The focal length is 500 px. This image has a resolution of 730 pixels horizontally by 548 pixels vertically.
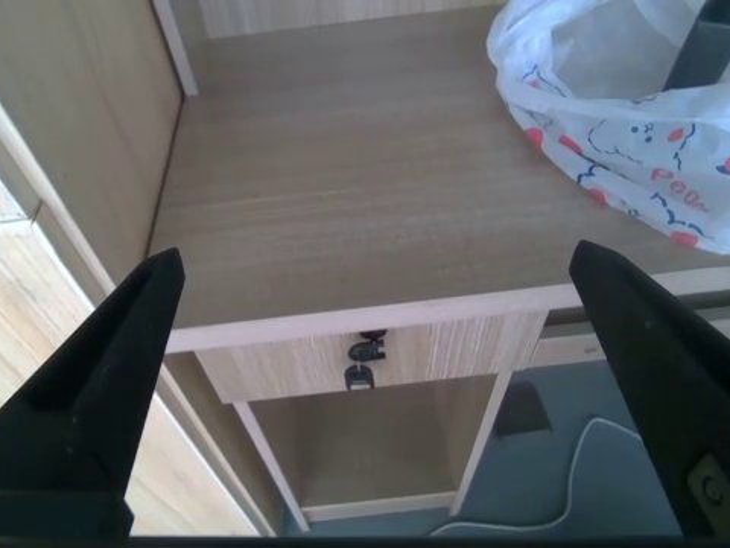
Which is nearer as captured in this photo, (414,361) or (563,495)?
(414,361)

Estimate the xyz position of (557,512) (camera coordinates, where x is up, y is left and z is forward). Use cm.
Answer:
(-43.0, -34.4, 91.5)

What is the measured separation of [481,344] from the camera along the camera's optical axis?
0.442m

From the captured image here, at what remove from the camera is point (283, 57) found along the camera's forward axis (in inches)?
23.64

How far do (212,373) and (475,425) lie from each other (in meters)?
0.365

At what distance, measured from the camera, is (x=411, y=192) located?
438 mm

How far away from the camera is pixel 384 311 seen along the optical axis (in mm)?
362

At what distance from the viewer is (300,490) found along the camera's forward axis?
80.6cm

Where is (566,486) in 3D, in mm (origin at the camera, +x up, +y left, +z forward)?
(-394, -370, 942)

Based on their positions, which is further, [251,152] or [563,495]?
[563,495]

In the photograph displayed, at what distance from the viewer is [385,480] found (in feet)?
2.716

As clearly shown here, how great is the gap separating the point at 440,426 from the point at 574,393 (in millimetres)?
354

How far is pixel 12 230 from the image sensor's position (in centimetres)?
27.0

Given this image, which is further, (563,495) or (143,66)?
(563,495)

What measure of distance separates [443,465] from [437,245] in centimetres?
56.8

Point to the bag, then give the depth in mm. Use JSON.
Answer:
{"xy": [665, 145], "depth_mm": 366}

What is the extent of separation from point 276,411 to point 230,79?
42.8cm

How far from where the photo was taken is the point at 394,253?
1.287 ft
